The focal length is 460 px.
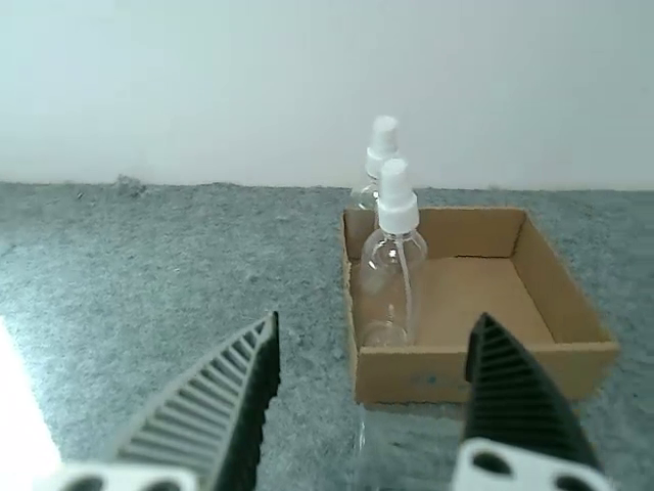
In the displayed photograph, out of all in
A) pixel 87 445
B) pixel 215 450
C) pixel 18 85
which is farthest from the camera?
pixel 18 85

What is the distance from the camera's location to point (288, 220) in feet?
1.563

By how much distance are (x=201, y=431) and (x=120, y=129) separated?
482 mm

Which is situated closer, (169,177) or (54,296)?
(54,296)

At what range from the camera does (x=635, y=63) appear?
0.453 m

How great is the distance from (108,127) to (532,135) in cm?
45.4

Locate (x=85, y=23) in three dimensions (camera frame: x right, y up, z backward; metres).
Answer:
(-0.223, 0.209, -0.430)

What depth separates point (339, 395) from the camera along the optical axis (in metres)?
0.310

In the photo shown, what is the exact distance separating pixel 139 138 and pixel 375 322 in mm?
332

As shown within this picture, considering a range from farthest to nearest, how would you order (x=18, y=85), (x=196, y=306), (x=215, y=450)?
(x=18, y=85), (x=196, y=306), (x=215, y=450)

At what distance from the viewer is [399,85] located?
46.6 centimetres

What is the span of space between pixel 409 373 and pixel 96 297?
26.3 centimetres

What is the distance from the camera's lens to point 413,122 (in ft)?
1.608

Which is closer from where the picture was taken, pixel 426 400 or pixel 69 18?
pixel 426 400

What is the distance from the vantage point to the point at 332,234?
0.458m

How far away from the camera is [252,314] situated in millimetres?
369

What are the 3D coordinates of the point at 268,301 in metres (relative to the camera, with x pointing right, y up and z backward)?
(-0.047, -0.044, -0.381)

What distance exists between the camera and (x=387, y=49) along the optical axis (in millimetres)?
445

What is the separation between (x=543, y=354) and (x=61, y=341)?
1.093 ft

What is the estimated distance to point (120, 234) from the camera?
453 millimetres

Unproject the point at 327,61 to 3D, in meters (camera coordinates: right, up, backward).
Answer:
(0.002, 0.182, -0.452)

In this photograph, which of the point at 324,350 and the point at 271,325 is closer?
the point at 271,325

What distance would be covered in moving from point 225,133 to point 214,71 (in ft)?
0.213
